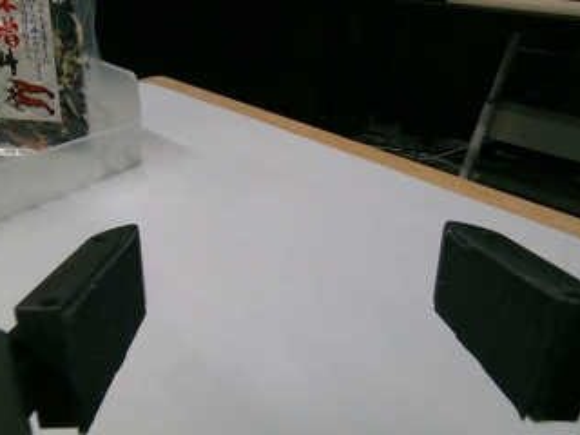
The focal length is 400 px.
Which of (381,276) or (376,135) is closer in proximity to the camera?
(381,276)

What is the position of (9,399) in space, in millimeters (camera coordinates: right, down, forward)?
(-35, 23, 47)

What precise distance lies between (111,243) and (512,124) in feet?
5.770

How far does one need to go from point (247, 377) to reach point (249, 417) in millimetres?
24

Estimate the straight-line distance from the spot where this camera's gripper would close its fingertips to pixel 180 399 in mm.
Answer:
149

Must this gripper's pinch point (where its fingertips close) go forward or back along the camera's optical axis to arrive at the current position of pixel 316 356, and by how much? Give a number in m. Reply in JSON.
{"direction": "forward", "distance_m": 0.131}

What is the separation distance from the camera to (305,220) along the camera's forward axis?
358 mm

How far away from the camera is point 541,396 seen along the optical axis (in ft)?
0.216

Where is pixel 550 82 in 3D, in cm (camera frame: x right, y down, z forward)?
(106.3, -55.6, 170.4)

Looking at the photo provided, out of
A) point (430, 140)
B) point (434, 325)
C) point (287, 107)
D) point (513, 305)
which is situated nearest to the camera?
point (513, 305)

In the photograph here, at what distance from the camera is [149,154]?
44.0 cm

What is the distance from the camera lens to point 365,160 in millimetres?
461

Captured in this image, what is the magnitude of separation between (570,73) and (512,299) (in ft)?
6.563

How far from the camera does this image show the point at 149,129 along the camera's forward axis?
49.4cm

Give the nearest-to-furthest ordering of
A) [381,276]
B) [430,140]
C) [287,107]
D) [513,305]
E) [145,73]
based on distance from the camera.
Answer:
[513,305] → [381,276] → [145,73] → [287,107] → [430,140]

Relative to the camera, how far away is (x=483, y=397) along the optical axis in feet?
0.757

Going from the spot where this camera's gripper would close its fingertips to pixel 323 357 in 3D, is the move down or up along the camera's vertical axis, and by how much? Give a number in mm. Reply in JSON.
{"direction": "down", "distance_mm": 79}

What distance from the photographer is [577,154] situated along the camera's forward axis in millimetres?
1489

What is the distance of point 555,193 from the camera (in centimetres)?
178.7

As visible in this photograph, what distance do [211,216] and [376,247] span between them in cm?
14.6

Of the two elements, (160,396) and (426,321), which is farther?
(426,321)

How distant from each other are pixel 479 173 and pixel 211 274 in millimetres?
1873

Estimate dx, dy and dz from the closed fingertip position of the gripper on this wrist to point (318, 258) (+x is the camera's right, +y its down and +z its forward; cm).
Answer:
(2.2, 2.6, 20.5)

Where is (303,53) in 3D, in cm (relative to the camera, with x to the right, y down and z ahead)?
(5.2, -67.0, 161.5)

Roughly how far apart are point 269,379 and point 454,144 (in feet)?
7.047

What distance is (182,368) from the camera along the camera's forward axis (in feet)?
0.744

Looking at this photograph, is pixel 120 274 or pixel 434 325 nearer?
pixel 120 274
